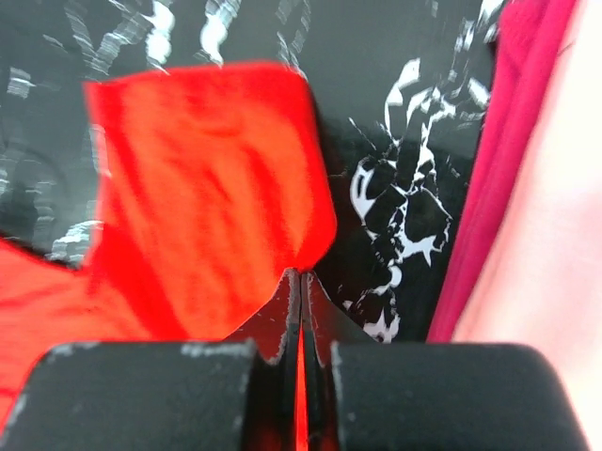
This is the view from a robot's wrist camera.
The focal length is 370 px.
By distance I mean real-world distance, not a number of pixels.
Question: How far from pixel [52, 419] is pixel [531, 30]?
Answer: Approximately 19.2 centimetres.

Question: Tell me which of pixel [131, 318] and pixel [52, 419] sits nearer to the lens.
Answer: Pixel [52, 419].

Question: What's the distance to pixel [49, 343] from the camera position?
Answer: Approximately 24.0 centimetres.

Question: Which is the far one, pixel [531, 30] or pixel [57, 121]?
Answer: Pixel [57, 121].

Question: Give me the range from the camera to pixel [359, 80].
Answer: Approximately 17.9 centimetres.

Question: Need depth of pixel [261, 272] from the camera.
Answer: Approximately 18.8 centimetres.

